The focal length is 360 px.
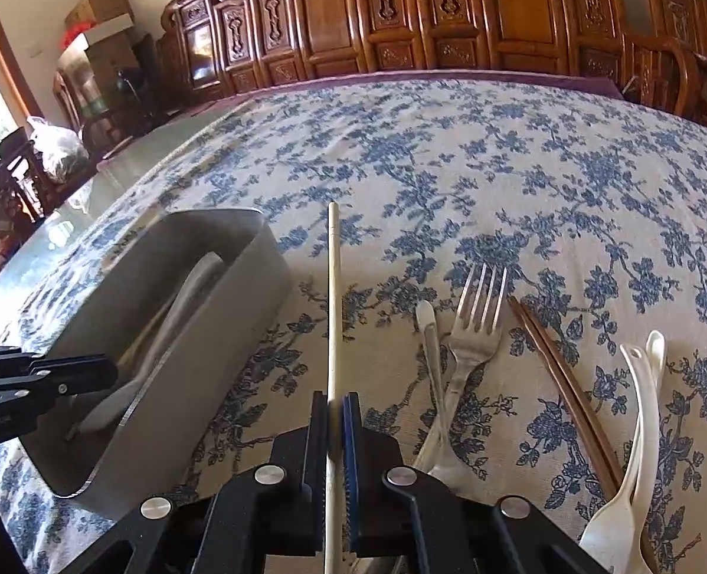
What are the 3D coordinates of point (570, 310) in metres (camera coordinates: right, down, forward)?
(0.128, 0.012, 0.187)

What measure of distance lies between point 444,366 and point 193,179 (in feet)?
1.38

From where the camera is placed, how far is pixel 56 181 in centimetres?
131.7

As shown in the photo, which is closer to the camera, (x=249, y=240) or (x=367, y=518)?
(x=367, y=518)

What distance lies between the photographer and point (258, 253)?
0.680 ft

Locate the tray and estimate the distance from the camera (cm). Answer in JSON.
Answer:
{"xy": [231, 318], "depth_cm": 19.2}

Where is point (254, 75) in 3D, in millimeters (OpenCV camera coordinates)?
(-420, -939, 1365)

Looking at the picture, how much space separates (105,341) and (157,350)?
47 mm

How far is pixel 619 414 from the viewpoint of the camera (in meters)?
0.14

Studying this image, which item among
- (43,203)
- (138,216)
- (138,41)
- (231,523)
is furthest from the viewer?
(138,41)

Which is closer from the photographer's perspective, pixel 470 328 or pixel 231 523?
pixel 231 523

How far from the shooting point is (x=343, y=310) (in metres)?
0.23

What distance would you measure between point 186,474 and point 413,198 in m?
0.26

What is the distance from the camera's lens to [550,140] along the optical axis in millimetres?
336

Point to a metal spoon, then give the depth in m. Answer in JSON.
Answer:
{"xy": [428, 330], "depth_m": 0.200}

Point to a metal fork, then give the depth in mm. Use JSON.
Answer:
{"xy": [477, 318], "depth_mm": 198}

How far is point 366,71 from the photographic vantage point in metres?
1.17

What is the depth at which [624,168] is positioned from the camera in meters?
0.28

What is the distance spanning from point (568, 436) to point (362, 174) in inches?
11.03

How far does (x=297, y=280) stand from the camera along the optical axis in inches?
9.97
